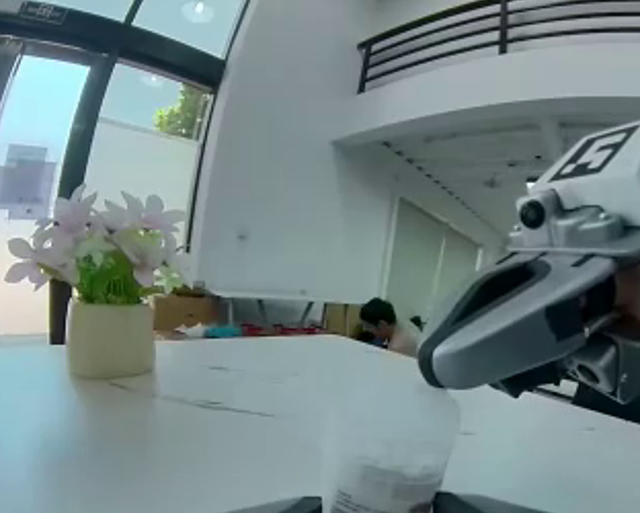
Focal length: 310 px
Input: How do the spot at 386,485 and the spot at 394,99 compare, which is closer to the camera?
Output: The spot at 386,485 is closer to the camera.
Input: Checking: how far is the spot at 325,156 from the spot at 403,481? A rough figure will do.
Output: roughly 3.2 m
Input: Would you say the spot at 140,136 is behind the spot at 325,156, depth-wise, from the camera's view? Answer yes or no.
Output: no
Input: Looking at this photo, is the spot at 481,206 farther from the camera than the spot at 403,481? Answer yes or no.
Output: yes
